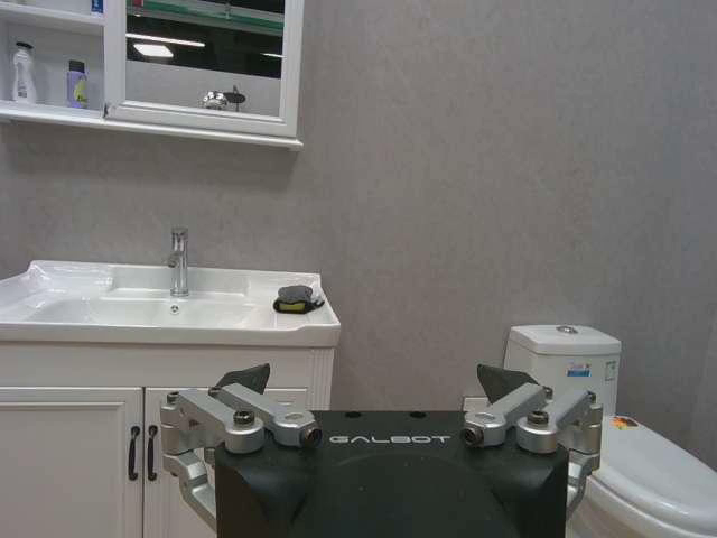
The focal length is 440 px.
**Camera-wise, point (365, 210) or point (18, 358), which is closer?
A. point (18, 358) B. point (365, 210)**
A

**need distance point (682, 46) to point (456, 358)
A. 51 cm B. 81 cm C. 129 cm**
C

**Which is nearer to the camera, would you say: point (124, 294) or point (682, 46)?
A. point (124, 294) B. point (682, 46)**
A

**camera to point (456, 358) distance pls
A. 566 cm B. 1103 cm C. 149 cm D. 291 cm**
C

